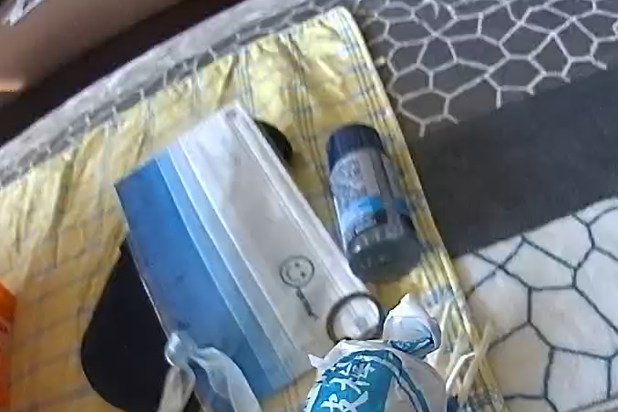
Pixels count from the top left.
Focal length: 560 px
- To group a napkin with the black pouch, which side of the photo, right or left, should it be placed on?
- Left
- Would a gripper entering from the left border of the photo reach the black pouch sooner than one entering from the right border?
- Yes
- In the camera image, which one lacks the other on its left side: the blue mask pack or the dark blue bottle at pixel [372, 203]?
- The blue mask pack
